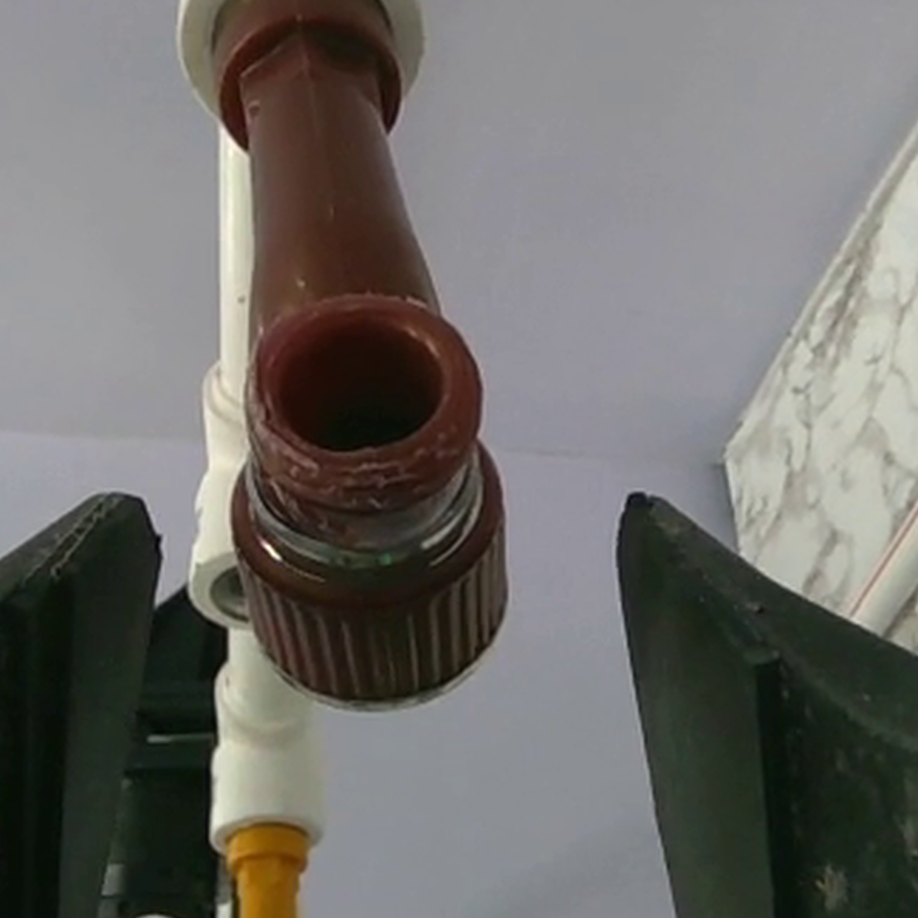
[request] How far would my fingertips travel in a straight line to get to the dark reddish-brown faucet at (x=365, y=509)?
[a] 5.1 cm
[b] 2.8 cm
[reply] a
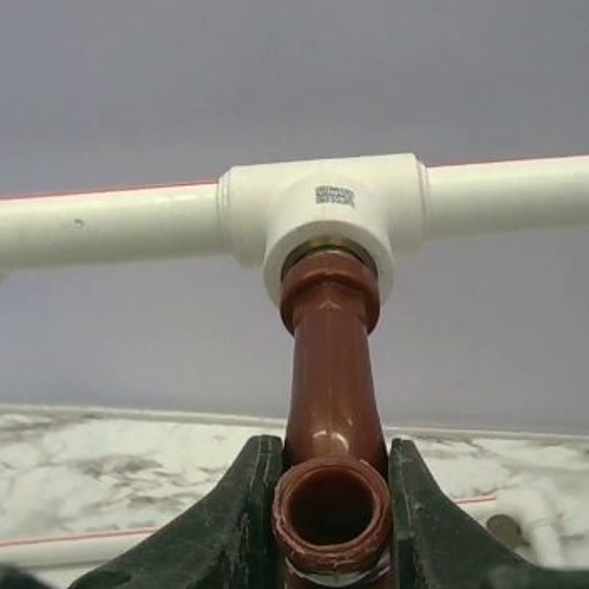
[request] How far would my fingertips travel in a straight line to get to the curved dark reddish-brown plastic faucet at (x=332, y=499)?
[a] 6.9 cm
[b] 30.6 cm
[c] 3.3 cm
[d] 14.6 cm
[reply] c
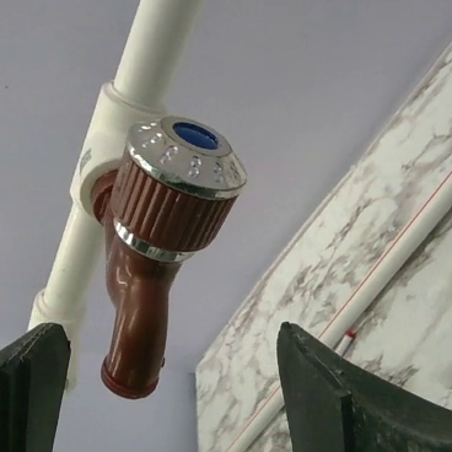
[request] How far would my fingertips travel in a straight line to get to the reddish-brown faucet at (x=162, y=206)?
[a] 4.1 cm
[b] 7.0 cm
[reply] a
